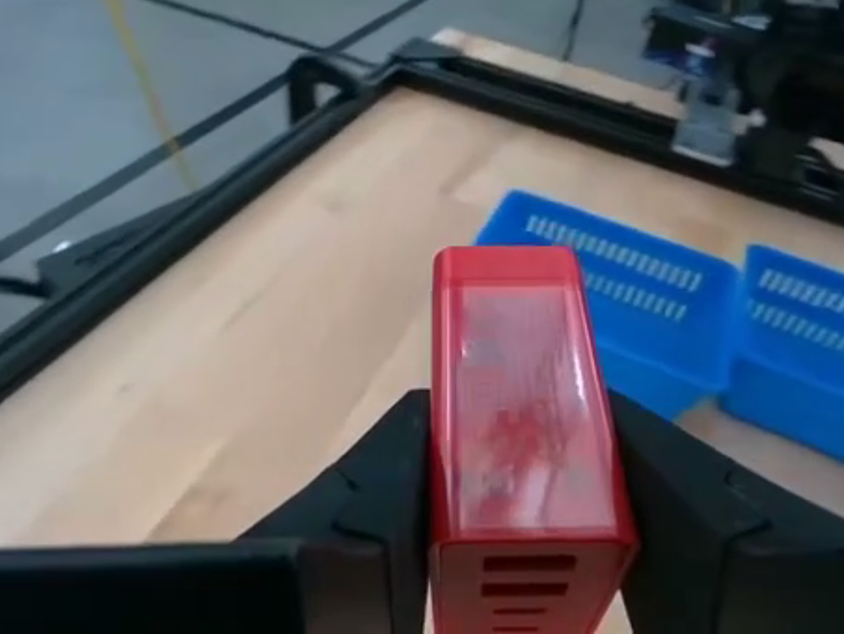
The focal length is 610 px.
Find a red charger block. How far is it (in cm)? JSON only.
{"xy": [531, 534], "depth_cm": 7.5}
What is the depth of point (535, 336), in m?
0.097
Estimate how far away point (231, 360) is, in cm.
34.2
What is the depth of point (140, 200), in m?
1.804
